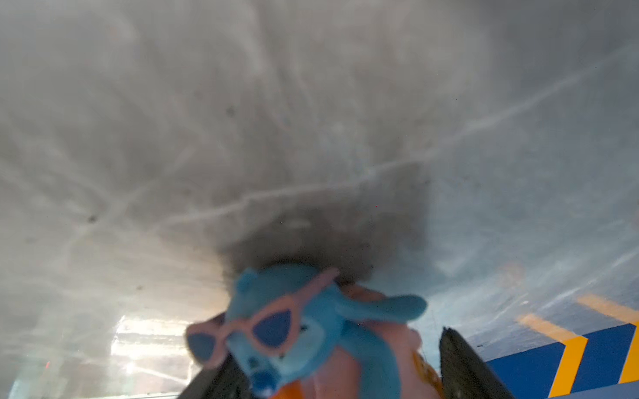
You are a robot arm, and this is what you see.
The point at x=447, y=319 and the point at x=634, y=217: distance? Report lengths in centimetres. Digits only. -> 9.1
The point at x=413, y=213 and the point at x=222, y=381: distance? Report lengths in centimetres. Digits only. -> 6.2
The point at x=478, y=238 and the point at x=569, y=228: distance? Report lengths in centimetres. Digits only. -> 2.9
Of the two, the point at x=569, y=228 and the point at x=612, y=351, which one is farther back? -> point at x=612, y=351
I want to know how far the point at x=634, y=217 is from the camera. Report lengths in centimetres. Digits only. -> 7.6
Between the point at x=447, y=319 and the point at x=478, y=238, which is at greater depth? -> point at x=447, y=319
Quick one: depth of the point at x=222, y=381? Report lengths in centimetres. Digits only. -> 7.9
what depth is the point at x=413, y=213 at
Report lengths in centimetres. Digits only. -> 6.0
